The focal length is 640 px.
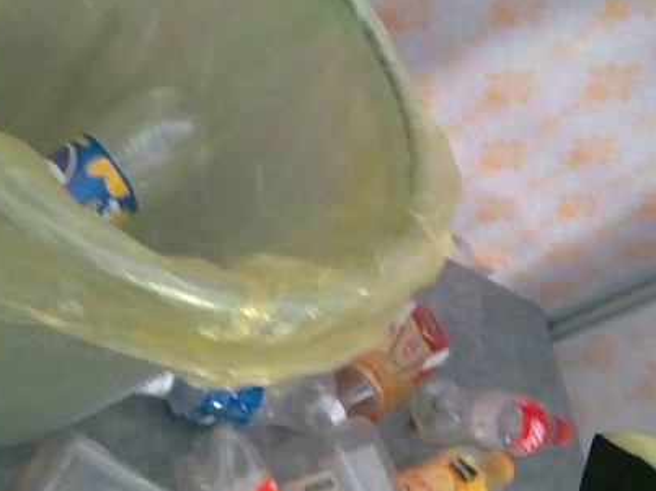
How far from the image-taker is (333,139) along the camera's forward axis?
1.149 ft

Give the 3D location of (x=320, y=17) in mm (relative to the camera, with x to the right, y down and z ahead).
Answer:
(-4, -126, 352)

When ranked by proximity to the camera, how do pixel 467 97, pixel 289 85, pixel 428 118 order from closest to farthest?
pixel 428 118 < pixel 289 85 < pixel 467 97

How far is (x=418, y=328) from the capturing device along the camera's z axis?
62.0cm

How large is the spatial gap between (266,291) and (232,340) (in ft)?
0.059

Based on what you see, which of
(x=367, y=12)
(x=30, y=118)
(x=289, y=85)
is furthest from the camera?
(x=30, y=118)

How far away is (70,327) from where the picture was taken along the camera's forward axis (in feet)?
0.605

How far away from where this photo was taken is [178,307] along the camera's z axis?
17.6cm

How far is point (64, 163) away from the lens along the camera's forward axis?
0.342 m

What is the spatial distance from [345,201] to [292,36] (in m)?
0.105

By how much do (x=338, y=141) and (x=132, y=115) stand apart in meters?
0.125

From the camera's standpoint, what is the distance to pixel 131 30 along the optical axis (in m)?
0.379

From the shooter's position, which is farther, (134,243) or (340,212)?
(340,212)

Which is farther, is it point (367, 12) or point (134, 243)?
point (367, 12)

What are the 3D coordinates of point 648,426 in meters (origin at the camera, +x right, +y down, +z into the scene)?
(0.404, 0.229, 0.862)

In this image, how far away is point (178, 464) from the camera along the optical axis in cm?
42.3

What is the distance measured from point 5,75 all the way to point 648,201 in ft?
2.318

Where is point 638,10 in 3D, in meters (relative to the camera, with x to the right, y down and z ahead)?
(0.264, -0.201, 0.572)

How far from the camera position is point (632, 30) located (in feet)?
1.927

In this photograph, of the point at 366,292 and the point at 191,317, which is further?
the point at 366,292

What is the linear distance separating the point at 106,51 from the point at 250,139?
0.356ft

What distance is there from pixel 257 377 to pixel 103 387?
10.0 cm

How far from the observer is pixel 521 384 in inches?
32.57
